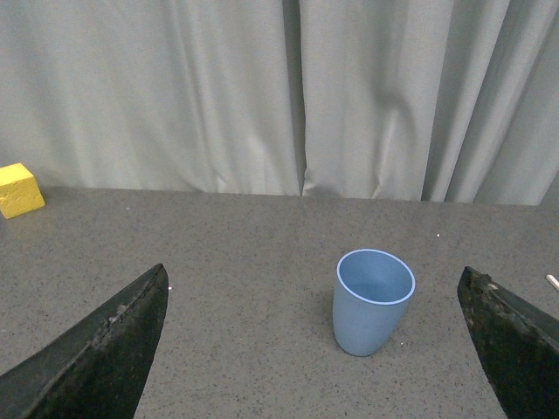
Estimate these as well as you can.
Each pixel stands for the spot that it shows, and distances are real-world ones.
A straight line from the spot at 194,65 to the spot at 55,387 would be 54.4 centimetres long.
Seen from the camera, the yellow block seen at 19,188 lies at a depth of 56.3 centimetres.
The estimated distance from the spot at 143,165 to the yellow block seen at 19,188 is 19.6 centimetres.
The spot at 97,98 lies at roughly 55.9 centimetres from the camera.
Seen from the camera, the spot at 143,165 lies at a depth of 63.7 centimetres.
The estimated depth of the spot at 431,242 from the camera is 58.3 centimetres.
The estimated distance from the spot at 369,326 to the spot at 97,98 is 53.2 centimetres.
